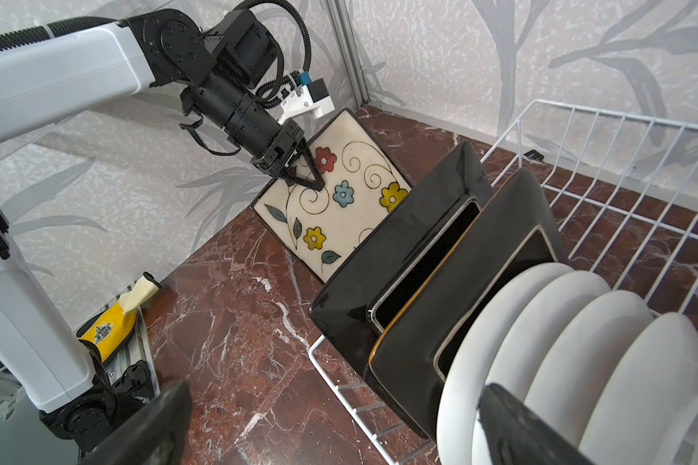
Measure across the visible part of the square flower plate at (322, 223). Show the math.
Actual span ≈ 21.0 cm
Edge pixels: (284, 245), (379, 147)
Span in pixels = √((379 - 284)² + (245 - 147)²) = 136 px
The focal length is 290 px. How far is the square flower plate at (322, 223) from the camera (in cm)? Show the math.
Distance from the camera = focal length × actual span / span in pixels = 290 × 21.0 / 136 = 44.8 cm
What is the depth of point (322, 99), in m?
0.42
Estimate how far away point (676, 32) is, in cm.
32.0
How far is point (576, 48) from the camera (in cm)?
39.5
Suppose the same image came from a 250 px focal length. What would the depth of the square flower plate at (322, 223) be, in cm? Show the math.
Distance from the camera = focal length × actual span / span in pixels = 250 × 21.0 / 136 = 38.6 cm
